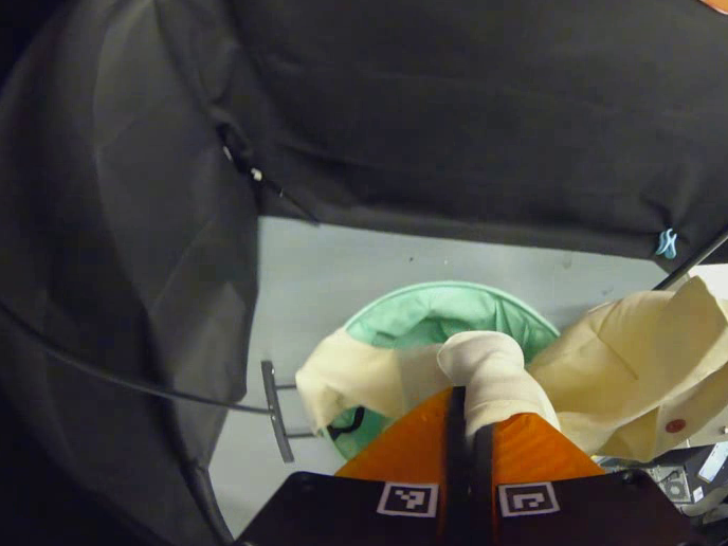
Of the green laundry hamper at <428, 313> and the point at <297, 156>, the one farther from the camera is the point at <297, 156>.
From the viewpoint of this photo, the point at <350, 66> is 60.0 cm away.
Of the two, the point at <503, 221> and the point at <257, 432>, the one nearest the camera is the point at <257, 432>.
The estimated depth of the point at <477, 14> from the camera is 43.3 cm.
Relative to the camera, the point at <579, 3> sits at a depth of 33.4 cm.
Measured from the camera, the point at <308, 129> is 78.3 cm away.
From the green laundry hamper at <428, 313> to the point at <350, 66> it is 58.9 cm.
